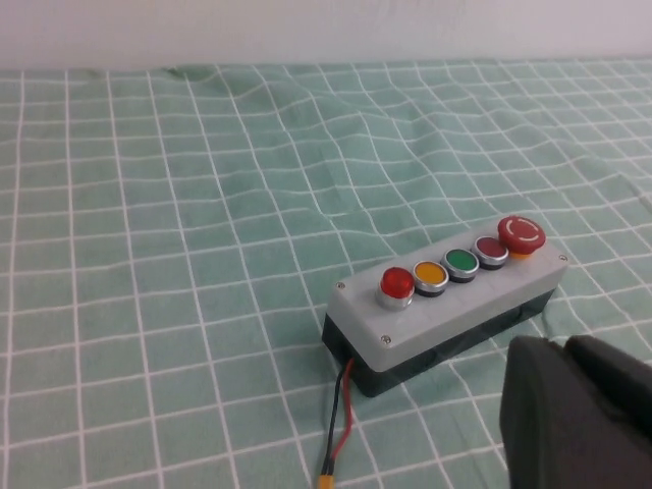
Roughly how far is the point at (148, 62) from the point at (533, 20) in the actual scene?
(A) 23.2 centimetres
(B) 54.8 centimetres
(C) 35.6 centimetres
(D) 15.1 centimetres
B
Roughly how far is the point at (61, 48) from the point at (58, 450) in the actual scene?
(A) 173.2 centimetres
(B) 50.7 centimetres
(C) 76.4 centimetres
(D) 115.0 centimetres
B
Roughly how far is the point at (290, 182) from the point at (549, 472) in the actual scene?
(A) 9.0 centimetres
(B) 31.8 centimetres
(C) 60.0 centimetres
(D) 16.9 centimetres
C
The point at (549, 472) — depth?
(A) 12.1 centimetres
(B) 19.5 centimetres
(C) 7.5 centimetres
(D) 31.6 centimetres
C
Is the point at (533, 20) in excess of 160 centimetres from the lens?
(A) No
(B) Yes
A
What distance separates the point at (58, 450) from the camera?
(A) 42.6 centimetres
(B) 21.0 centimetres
A
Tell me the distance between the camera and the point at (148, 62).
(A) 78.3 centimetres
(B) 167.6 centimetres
A
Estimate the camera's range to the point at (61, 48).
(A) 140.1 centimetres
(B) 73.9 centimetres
B
